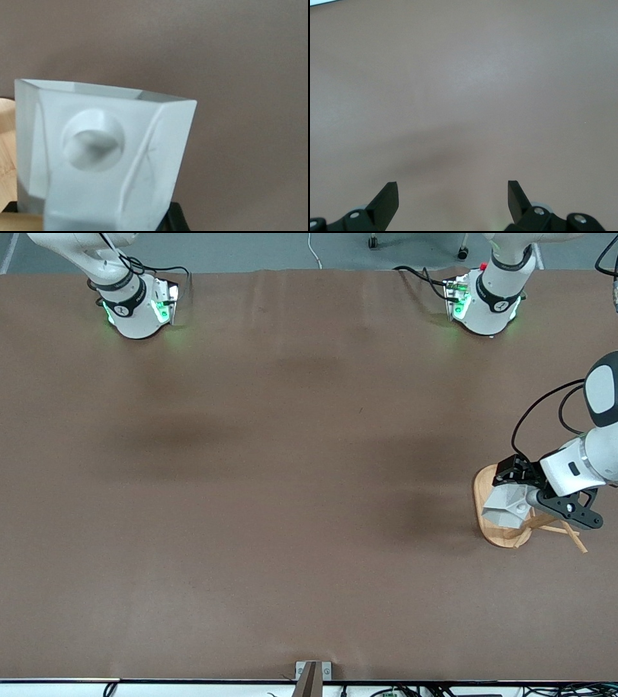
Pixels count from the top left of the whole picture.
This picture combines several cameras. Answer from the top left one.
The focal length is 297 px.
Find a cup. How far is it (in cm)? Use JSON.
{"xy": [102, 179], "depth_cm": 10.7}
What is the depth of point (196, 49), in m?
0.406
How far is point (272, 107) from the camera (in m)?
0.442
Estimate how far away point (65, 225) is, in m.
0.105
